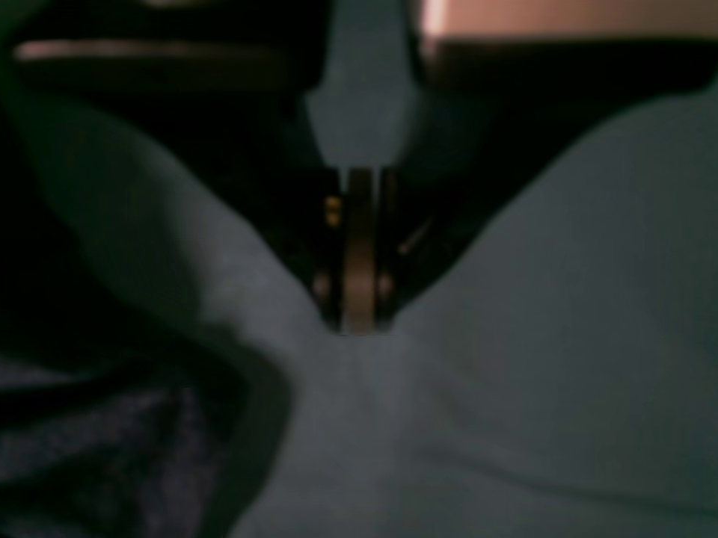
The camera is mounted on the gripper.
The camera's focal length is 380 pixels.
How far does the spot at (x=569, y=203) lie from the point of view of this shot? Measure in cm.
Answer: Maybe 13.2 centimetres.
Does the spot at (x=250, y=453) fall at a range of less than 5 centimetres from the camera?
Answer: No
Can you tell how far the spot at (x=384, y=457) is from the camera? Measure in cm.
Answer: Estimated at 11.3 centimetres.
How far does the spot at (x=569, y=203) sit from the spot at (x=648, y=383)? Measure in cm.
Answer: Roughly 6.0 centimetres in a straight line.
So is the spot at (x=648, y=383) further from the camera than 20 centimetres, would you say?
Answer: No
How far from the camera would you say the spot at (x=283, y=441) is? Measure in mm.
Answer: Approximately 114 millimetres.
